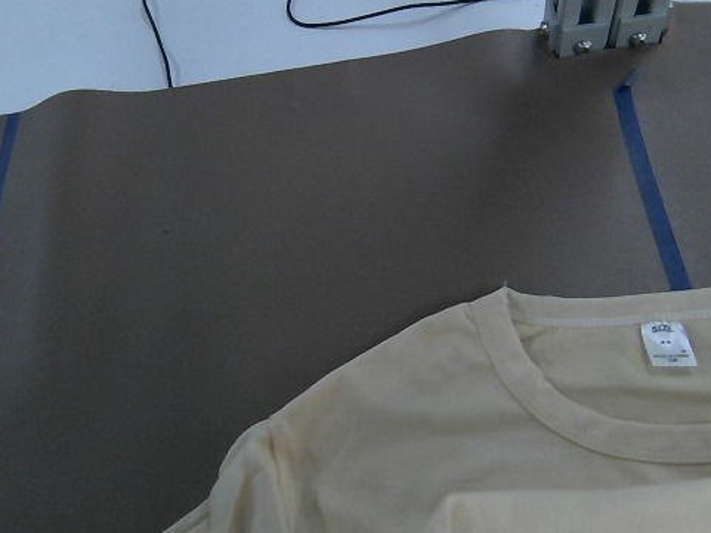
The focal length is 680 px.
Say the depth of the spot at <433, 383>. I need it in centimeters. 34 cm
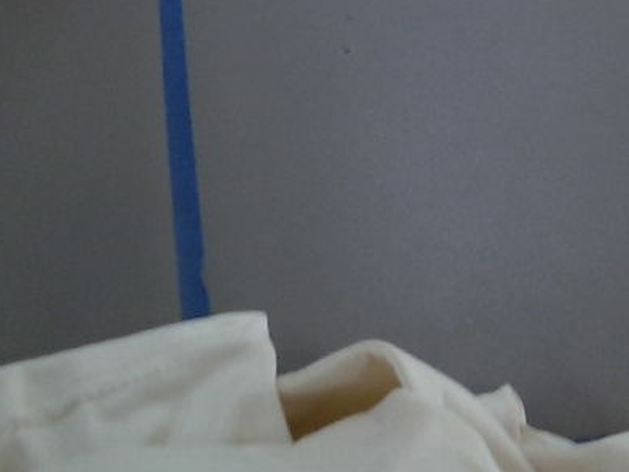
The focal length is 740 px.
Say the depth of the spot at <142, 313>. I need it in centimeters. 26 cm
